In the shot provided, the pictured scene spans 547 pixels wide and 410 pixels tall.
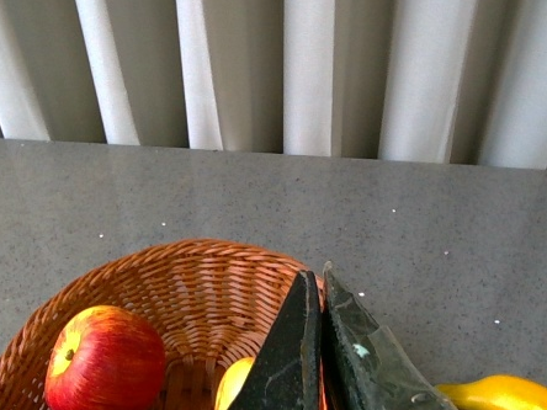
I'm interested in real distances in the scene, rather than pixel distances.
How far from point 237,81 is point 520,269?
0.378m

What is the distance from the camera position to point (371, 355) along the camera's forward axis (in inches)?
2.94

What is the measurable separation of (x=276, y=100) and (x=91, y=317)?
419 millimetres

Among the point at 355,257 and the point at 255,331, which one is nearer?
the point at 255,331

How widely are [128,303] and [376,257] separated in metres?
0.241

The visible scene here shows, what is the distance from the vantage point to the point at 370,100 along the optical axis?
63.6 centimetres

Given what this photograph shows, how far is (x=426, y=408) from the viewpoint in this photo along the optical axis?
65 millimetres

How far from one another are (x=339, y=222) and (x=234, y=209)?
11.8cm

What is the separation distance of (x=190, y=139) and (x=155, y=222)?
0.540ft

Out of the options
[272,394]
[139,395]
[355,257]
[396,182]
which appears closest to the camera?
[272,394]

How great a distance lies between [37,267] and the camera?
48.6cm

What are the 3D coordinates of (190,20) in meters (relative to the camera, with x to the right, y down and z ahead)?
(-0.094, -0.209, 0.546)

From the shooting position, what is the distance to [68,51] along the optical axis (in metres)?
0.639

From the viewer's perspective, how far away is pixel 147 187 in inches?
23.67

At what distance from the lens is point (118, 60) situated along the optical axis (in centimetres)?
59.4

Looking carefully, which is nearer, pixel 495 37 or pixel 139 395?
pixel 139 395

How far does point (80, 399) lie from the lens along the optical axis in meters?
0.289

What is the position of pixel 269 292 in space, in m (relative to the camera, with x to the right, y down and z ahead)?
(-0.003, 0.067, 0.384)

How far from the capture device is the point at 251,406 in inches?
2.56

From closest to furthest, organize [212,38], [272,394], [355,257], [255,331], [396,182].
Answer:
[272,394] → [255,331] → [355,257] → [212,38] → [396,182]

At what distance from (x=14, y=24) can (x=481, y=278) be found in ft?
1.984

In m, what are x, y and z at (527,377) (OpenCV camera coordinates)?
(0.196, 0.133, 0.384)

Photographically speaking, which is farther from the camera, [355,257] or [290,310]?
[355,257]
